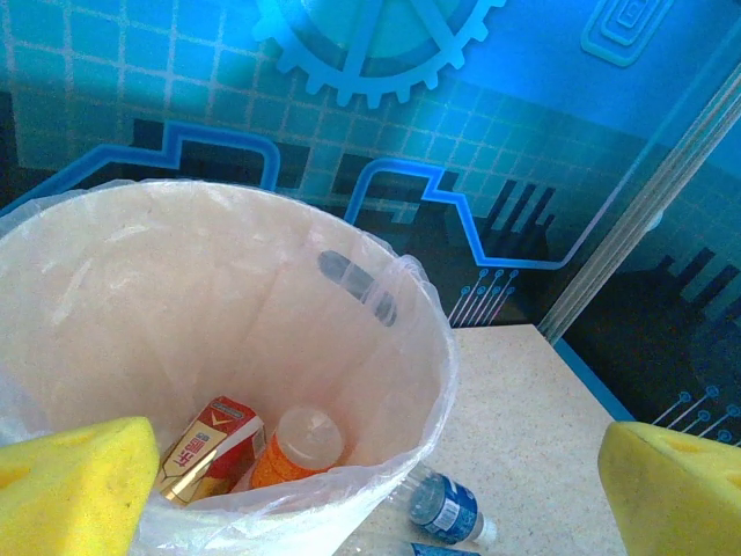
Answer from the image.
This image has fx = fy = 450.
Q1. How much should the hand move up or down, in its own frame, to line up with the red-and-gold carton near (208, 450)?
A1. down 10.0 in

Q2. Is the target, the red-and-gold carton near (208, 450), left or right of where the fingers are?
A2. left

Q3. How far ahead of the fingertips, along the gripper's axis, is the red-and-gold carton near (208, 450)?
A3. approx. 8.8 in

